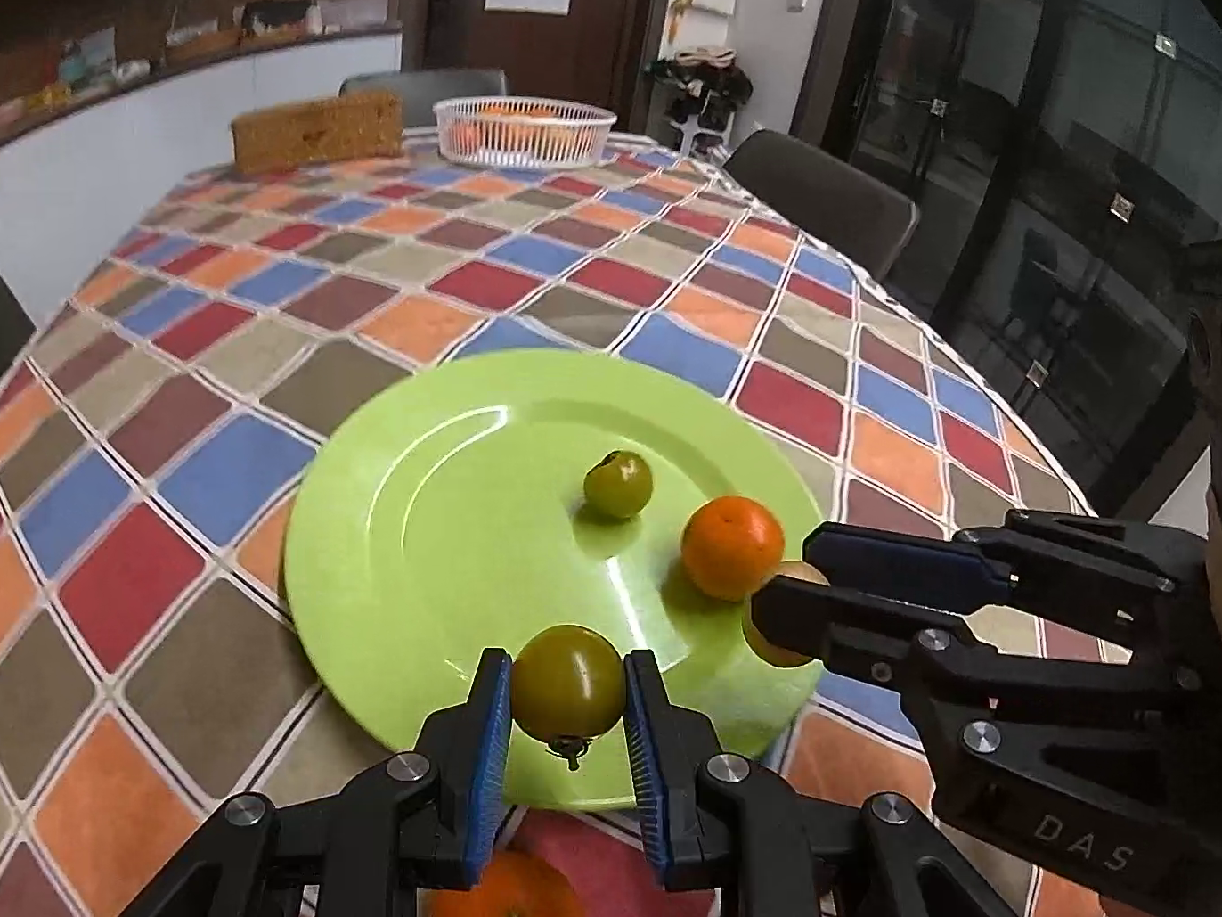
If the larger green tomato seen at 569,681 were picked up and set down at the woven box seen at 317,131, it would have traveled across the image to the left.
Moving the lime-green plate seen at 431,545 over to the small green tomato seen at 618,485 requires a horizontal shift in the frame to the right.
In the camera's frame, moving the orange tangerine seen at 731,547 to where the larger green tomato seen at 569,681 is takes 0.058 meters left, 0.023 meters down and 0.082 meters back.
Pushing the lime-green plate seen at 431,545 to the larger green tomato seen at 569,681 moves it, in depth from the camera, closer
